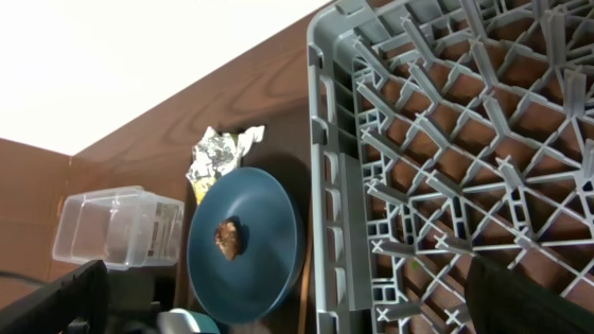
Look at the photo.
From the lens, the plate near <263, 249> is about 48.0 cm away.
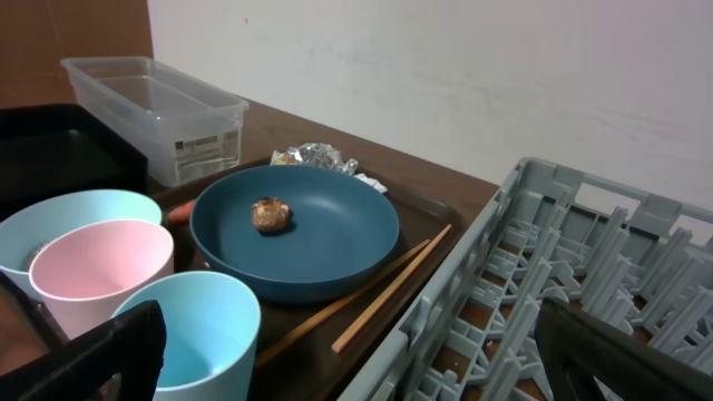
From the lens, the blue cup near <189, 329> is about 23.0 cm away.
